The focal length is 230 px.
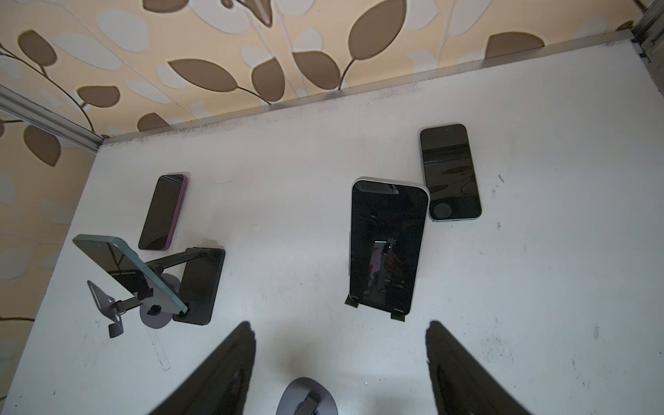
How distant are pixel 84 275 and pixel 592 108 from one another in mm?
948

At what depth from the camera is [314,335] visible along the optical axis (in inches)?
13.27

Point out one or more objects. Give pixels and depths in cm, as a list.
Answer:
- dark phone [449,172]: 36.1 cm
- white-edged phone [388,248]: 23.8 cm
- purple phone [164,211]: 46.8 cm

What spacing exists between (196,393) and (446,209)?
34.9 centimetres

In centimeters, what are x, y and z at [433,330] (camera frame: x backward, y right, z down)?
(-9.1, 3.7, 4.6)

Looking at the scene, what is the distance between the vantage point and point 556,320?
0.28 m

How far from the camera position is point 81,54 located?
15.51 inches

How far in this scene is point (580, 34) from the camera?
0.40 metres

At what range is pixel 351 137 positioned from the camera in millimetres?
431

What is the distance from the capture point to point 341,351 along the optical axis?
1.059 feet

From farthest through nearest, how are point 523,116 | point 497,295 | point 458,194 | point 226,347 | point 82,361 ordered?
point 82,361 > point 523,116 > point 458,194 > point 497,295 > point 226,347

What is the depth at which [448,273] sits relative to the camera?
32.3 centimetres

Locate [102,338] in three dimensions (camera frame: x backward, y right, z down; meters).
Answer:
(-0.416, -0.421, 0.227)

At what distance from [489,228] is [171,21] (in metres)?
0.55

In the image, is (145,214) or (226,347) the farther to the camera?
(145,214)

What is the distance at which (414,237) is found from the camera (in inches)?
8.88

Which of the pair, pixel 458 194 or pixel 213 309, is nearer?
pixel 458 194

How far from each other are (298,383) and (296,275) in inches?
5.32
